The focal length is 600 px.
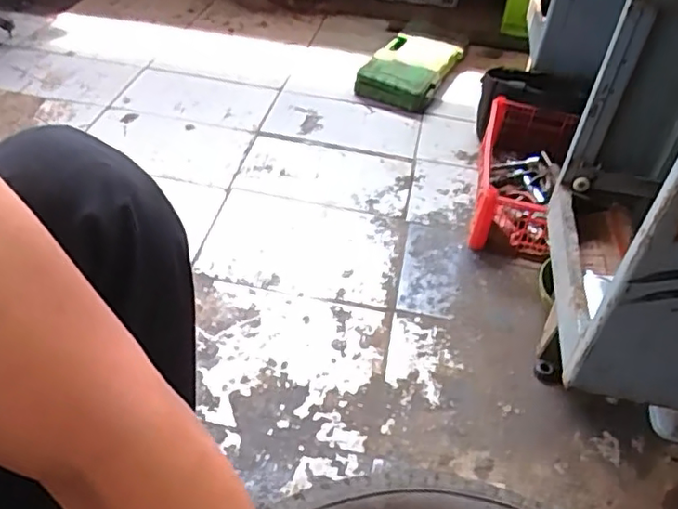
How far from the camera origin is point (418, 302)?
45.02 inches

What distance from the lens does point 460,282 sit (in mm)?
1189

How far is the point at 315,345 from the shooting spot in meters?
1.048

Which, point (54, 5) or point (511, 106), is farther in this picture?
point (54, 5)

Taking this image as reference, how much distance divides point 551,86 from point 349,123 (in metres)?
0.501

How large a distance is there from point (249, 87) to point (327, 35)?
1.350ft

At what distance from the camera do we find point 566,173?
1.030m

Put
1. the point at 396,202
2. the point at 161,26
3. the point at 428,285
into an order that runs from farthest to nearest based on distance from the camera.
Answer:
the point at 161,26, the point at 396,202, the point at 428,285

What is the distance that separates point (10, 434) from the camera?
23.8 cm

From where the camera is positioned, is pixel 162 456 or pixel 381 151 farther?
pixel 381 151

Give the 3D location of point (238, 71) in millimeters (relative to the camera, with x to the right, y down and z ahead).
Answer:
(-286, -518, 1703)

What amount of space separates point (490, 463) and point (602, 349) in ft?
0.933

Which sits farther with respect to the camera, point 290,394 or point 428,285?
point 428,285

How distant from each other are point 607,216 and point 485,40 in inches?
48.31

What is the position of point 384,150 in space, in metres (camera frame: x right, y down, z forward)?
(0.115, -0.261, 1.499)

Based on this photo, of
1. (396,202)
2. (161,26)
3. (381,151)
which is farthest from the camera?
(161,26)

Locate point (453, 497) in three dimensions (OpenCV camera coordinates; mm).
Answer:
(133, 282, 703)

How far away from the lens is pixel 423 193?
139.1cm

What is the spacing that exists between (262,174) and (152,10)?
2.866 feet

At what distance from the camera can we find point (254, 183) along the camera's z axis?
1.406 metres

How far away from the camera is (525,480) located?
2.963ft

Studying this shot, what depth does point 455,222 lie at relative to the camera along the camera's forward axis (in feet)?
4.323

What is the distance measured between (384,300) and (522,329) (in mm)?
257
